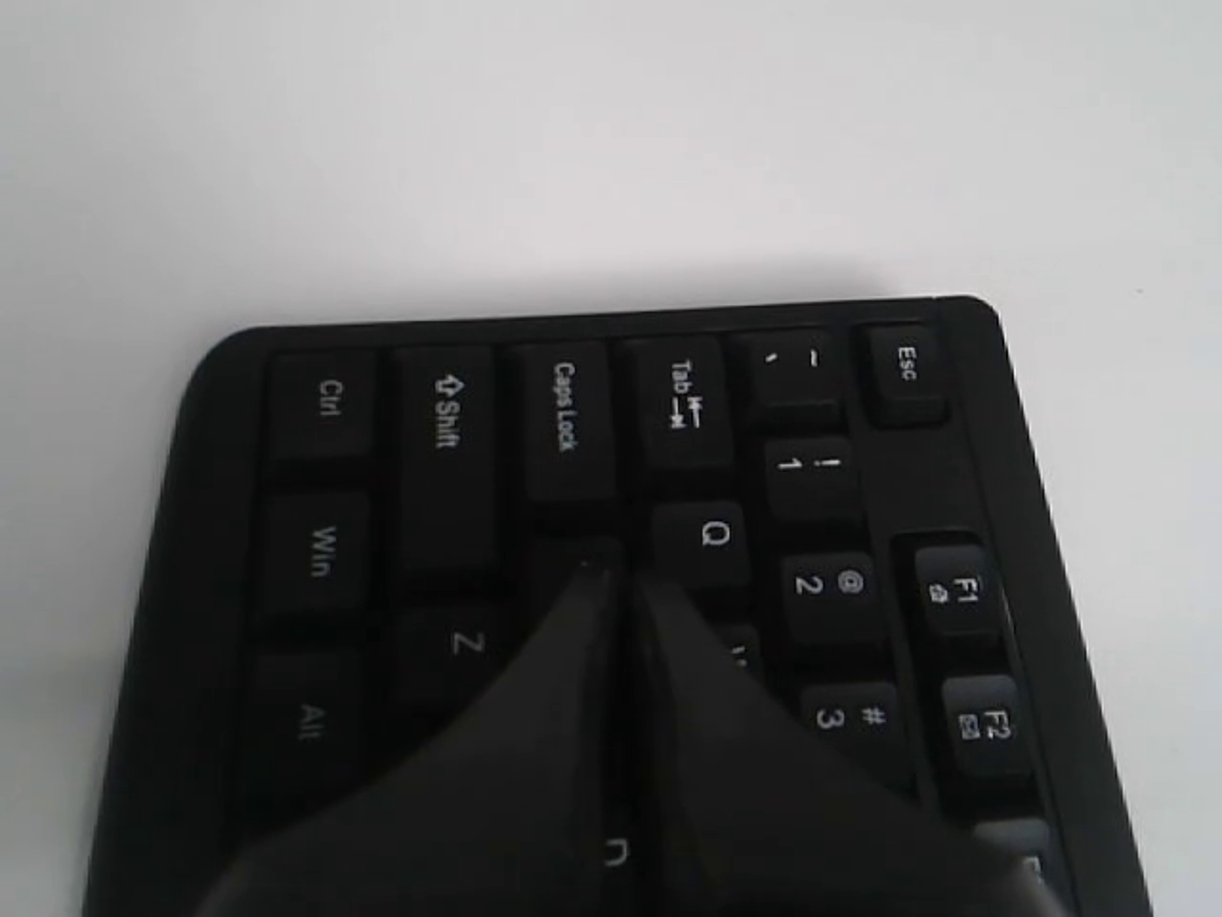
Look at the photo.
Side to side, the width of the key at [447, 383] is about 15 mm.
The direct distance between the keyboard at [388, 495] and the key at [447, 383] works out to 20 mm.
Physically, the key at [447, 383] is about 38 mm in length.
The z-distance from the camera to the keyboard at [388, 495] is 145 mm.
